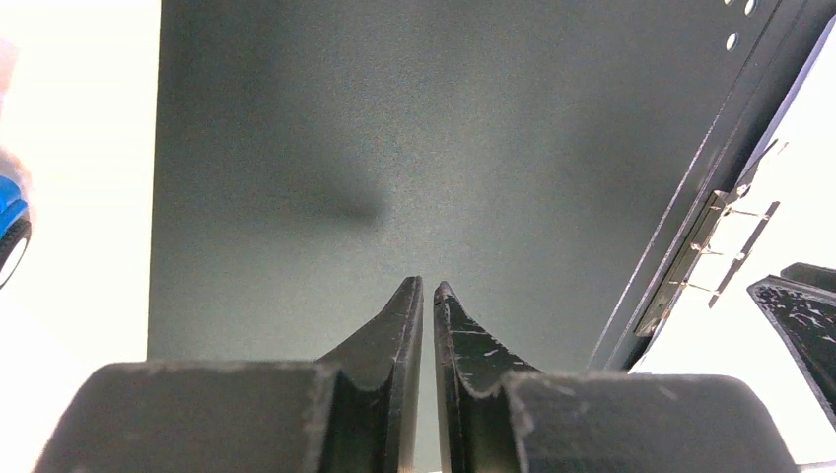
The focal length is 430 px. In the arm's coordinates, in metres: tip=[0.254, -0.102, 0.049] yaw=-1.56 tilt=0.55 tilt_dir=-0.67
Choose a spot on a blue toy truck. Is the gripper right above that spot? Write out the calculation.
Blue toy truck: pixel (16, 227)
Where the gripper would land: (393, 247)
Error right in the image ~ -0.114 m
Error up in the image ~ 0.032 m
Image right, in the arm's axes = (cos(yaw), sin(yaw)) = (cos(-1.56), sin(-1.56)) = (0.011, -1.000)
Image up, in the arm's axes = (-sin(yaw), cos(yaw)) = (1.000, 0.011)
Move = error right * image right + error up * image up = -0.114 * (0.011, -1.000) + 0.032 * (1.000, 0.011) = (0.031, 0.114) m
Goal = tip + move = (0.254, -0.102) + (0.031, 0.114) = (0.285, 0.012) m
Distance to move = sqrt(0.031**2 + 0.114**2) = 0.118 m
Lined up (within 0.02 m)? 0.118 >= 0.02, so no
